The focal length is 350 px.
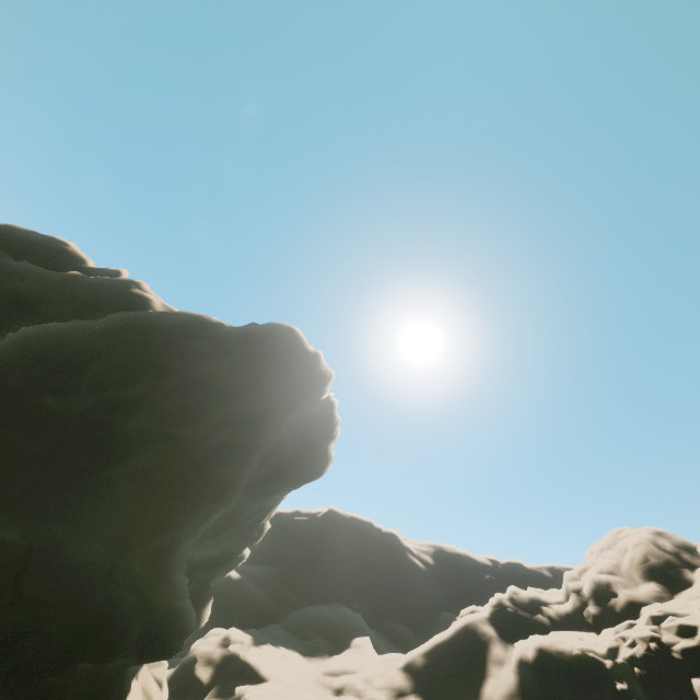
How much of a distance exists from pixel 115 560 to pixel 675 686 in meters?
25.0

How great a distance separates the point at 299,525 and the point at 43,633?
41732mm

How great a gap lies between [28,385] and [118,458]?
14.9ft

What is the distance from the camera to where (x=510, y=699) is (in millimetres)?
21547

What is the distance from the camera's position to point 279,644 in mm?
27406

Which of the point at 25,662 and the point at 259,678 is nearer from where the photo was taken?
the point at 25,662

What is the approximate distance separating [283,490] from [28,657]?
15645 mm

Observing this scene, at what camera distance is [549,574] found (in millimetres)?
55719

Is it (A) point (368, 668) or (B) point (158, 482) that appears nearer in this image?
(B) point (158, 482)

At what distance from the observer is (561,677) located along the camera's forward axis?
809 inches

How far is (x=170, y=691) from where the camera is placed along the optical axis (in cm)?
2373

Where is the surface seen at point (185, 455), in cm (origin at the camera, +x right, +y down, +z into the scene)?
(-755, 484, 1606)

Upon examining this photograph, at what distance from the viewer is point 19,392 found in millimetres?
14008

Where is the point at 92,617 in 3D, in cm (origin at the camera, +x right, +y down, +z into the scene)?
(-770, 800, 1047)

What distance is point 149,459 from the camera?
15367 mm

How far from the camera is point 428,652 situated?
26797 mm

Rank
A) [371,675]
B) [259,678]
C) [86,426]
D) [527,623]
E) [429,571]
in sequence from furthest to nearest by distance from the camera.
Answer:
[429,571], [527,623], [371,675], [259,678], [86,426]

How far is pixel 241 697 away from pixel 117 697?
14.2 metres

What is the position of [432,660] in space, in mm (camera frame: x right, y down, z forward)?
(6175, 23187, 26172)

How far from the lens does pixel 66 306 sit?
73.5 ft

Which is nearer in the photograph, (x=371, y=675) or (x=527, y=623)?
(x=371, y=675)

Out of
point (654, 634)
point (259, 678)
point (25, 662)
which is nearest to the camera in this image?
point (25, 662)

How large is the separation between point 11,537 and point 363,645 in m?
29.6
